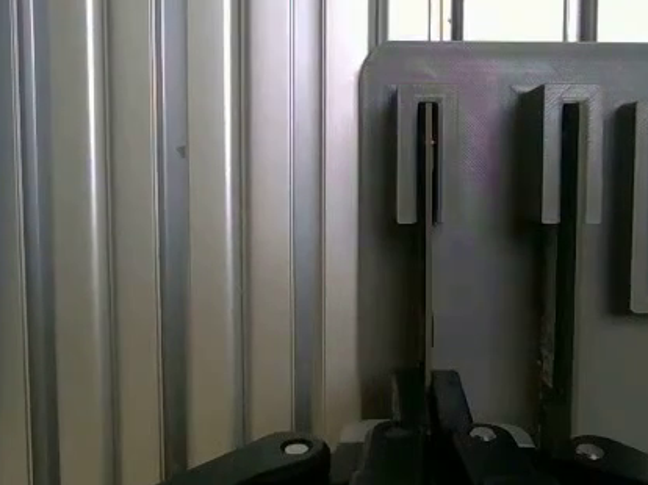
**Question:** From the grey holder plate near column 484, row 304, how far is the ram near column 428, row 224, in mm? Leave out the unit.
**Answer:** 38

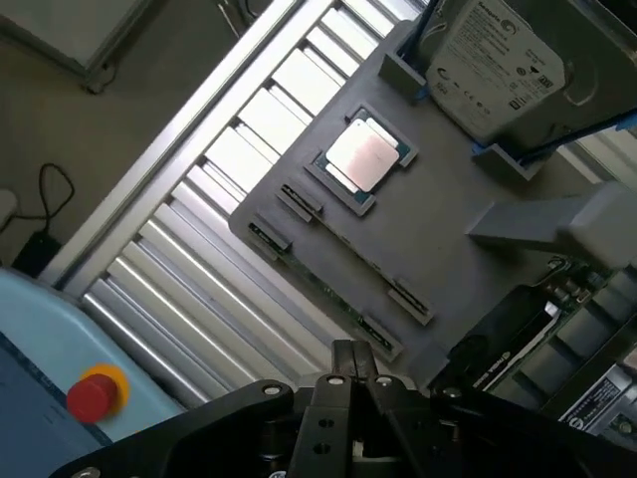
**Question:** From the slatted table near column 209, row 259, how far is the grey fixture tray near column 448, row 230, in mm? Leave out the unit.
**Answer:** 186

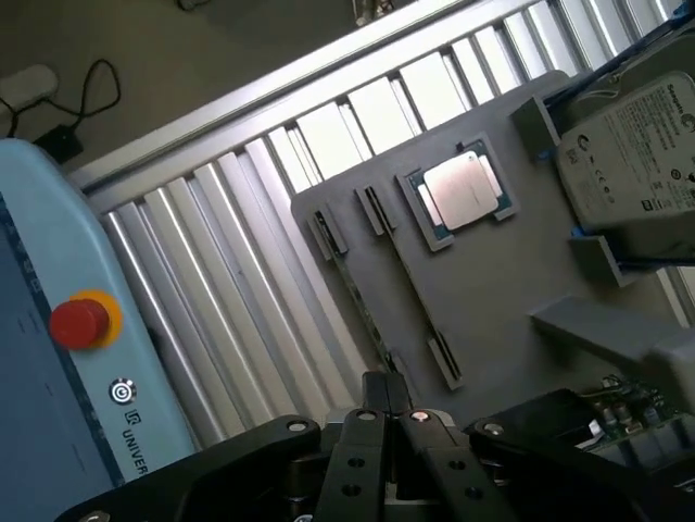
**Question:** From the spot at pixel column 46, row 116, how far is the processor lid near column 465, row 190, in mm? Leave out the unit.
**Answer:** 1313

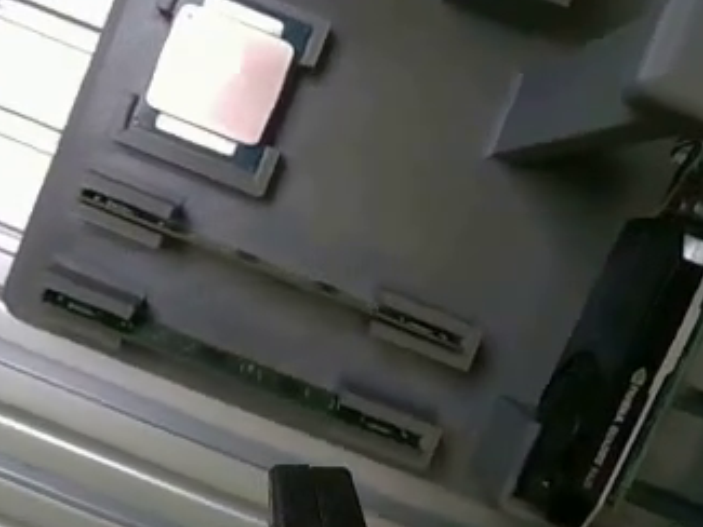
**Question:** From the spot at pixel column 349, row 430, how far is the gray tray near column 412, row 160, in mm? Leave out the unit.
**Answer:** 97

